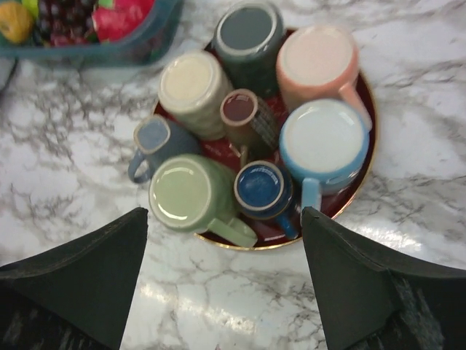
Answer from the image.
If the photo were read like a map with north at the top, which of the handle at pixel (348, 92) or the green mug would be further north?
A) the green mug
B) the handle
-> B
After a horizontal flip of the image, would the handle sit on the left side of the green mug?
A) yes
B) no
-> A
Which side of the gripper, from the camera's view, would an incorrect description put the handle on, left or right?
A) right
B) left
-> B
